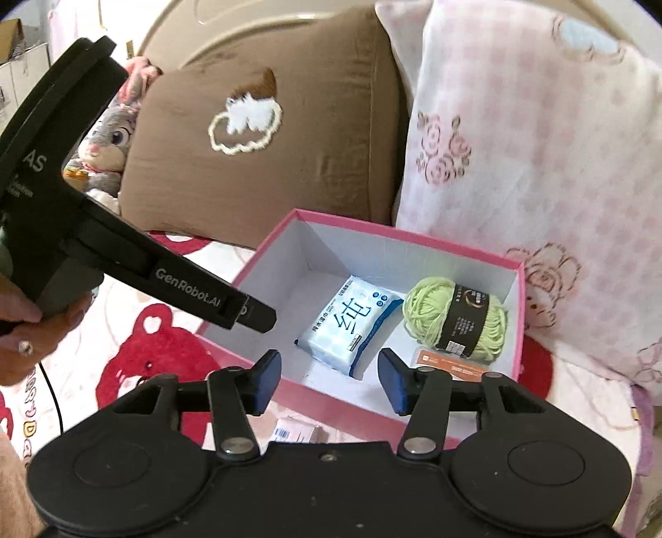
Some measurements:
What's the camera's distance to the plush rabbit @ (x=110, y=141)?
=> About 549 millimeters from the camera.
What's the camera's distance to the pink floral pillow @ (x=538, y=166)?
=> About 227 millimeters from the camera.
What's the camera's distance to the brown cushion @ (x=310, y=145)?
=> About 335 millimeters from the camera.
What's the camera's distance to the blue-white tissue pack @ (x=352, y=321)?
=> About 363 millimeters from the camera.
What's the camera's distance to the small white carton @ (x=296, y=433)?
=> About 289 millimeters from the camera.
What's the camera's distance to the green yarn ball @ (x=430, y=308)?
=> About 312 millimeters from the camera.
